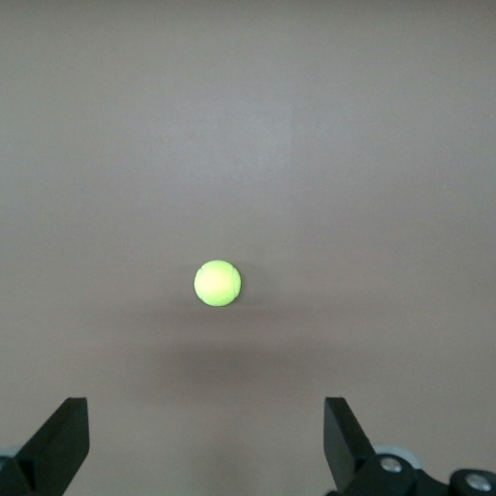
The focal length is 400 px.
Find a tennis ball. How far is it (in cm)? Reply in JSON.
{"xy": [217, 284], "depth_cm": 56.2}
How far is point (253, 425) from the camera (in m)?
0.633
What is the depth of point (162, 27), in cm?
57.3
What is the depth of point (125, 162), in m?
0.597
